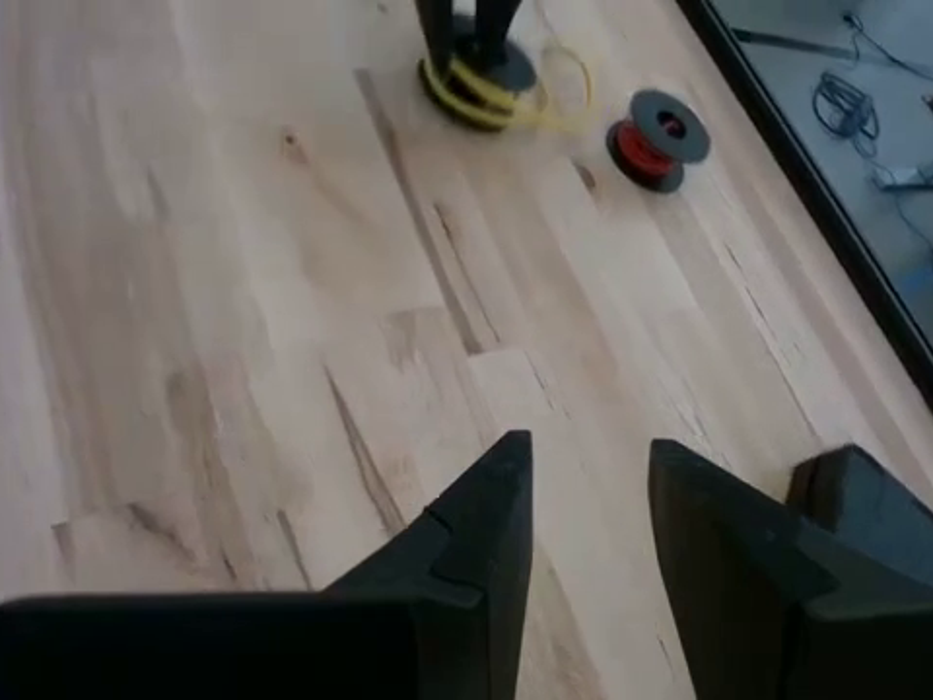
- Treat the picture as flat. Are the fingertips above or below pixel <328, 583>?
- The fingertips appear above pixel <328, 583> in the picture.
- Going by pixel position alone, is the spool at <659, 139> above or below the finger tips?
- In the shot, the spool at <659, 139> is above the finger tips.
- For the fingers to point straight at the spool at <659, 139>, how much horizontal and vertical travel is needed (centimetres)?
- Translate 7.3 centimetres to the right and 4.3 centimetres up.
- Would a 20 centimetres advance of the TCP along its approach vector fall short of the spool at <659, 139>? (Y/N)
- Y
